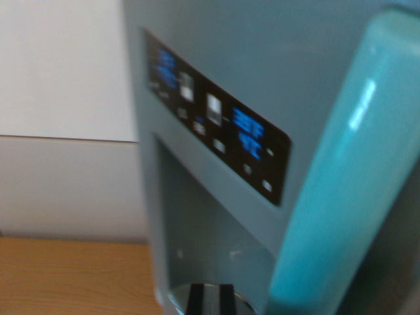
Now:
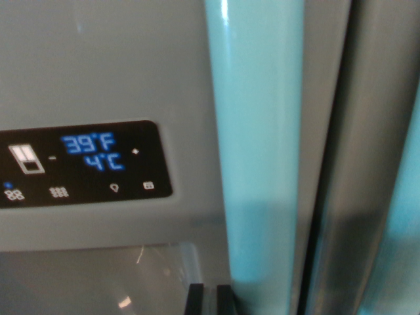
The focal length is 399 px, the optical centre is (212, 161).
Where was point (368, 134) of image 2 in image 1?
out of view
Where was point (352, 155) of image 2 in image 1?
out of view
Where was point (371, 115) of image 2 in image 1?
out of view
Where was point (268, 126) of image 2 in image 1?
out of view
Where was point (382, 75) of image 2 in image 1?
out of view
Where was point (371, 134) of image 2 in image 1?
out of view
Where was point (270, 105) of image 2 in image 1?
out of view
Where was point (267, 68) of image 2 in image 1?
out of view
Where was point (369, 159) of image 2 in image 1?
out of view
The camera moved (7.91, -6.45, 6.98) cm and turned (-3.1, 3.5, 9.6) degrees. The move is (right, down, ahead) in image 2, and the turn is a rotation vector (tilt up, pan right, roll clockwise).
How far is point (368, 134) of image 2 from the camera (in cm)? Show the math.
In image 1: out of view, so can't triangulate
Depth ≈ 12.5 cm
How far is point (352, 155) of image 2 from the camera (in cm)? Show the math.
In image 1: out of view, so can't triangulate
Depth ≈ 12.9 cm
